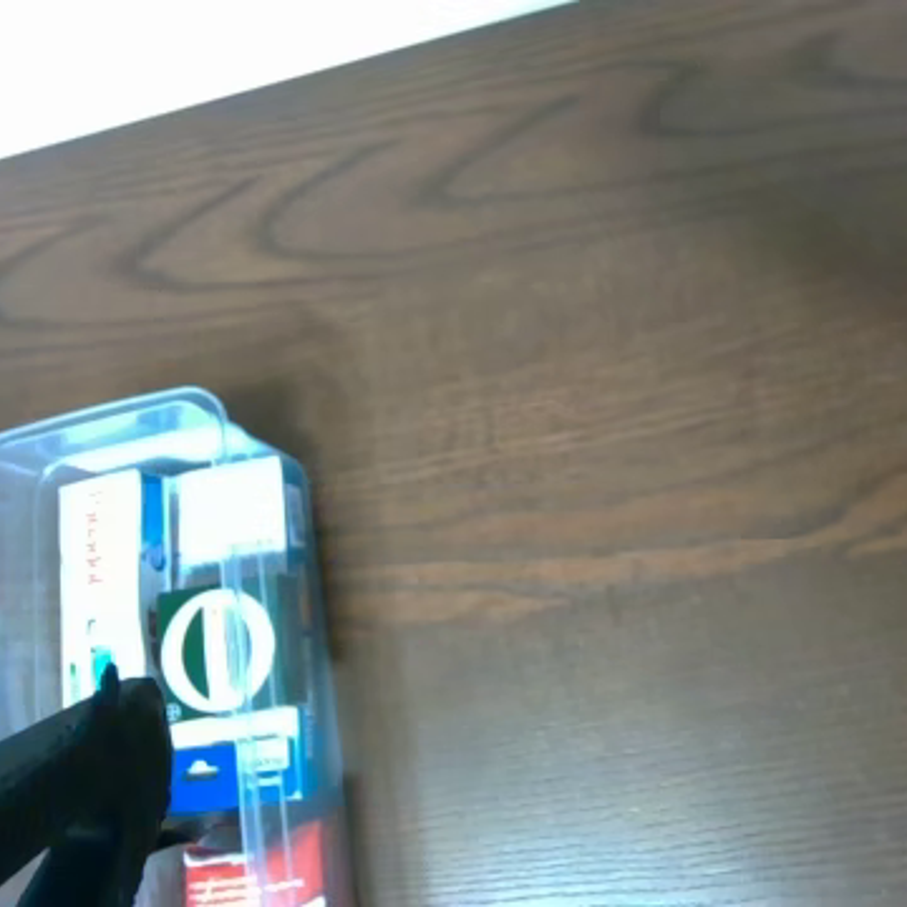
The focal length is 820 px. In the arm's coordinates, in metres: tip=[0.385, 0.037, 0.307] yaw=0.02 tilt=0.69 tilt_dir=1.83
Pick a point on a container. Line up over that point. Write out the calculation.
Container: pixel (139, 555)
Where the gripper would land: (698, 676)
Gap right in the picture ≈ -0.264 m
Gap up in the picture ≈ 0.053 m
Picture right, in the arm's axes = (cos(yaw), sin(yaw)) = (cos(0.02), sin(0.02)) = (1.000, 0.020)
Picture up, in the arm's axes = (-sin(yaw), cos(yaw)) = (-0.020, 1.000)
Move = gap right * picture right + gap up * picture up = -0.264 * (1.000, 0.020) + 0.053 * (-0.020, 1.000) = (-0.265, 0.048) m
New position = tip + move = (0.385, 0.037) + (-0.265, 0.048) = (0.120, 0.085) m
Length of the move = sqrt((-0.265)^2 + 0.048^2) = 0.269 m
Lined up before the move (within 0.02 m)? 0.269 >= 0.02, so no
